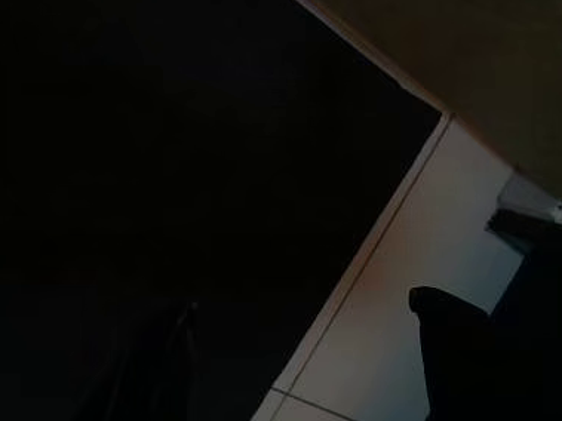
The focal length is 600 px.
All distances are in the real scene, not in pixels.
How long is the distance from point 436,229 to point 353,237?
0.133 meters

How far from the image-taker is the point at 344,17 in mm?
596

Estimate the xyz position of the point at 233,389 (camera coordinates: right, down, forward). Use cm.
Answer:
(-6.0, 22.9, 75.5)

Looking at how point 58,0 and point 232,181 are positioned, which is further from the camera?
point 232,181

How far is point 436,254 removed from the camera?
83.8cm

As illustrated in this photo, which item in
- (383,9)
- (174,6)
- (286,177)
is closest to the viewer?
(383,9)

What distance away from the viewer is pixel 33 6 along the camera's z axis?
0.566 metres

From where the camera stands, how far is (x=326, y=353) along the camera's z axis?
2.632ft

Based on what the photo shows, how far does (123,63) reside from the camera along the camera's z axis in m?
0.609

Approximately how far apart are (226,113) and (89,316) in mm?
274

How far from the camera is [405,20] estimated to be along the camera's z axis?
20.48 inches

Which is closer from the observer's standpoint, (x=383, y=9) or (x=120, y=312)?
(x=383, y=9)

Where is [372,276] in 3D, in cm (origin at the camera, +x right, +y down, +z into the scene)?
(12.3, 8.9, 80.2)

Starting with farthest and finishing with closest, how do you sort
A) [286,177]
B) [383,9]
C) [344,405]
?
[344,405] → [286,177] → [383,9]

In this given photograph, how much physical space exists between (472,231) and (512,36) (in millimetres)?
453

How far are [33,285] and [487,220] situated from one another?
611 millimetres

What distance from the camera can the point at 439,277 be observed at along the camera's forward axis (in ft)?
2.787

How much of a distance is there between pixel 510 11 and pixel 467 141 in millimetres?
421

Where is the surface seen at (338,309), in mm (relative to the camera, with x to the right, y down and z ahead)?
(77, 131, 792)

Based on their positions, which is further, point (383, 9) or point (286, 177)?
point (286, 177)

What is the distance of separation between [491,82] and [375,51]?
19.8cm

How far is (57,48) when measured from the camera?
1.912 feet

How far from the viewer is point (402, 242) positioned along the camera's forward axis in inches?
31.88
